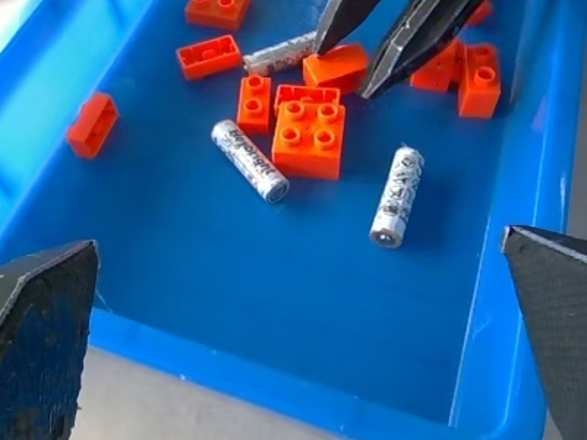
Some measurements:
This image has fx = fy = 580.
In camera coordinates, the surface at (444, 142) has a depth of 0.27 metres.
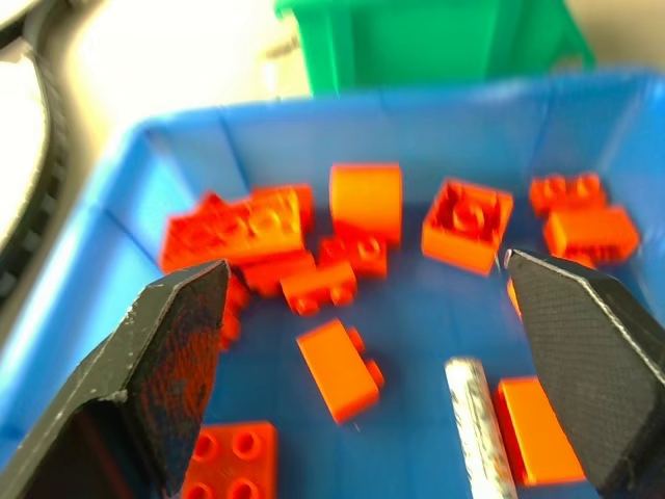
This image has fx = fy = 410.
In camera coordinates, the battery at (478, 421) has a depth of 0.14 metres.
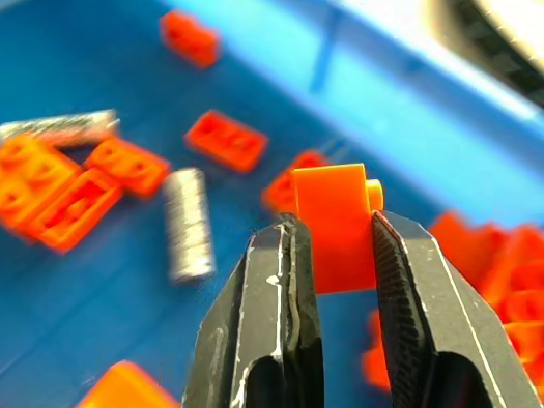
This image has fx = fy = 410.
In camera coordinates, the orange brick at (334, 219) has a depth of 0.10 metres.
